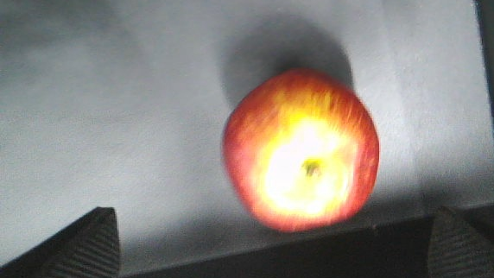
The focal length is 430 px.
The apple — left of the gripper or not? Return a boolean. false
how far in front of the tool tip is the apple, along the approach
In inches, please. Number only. 2.3
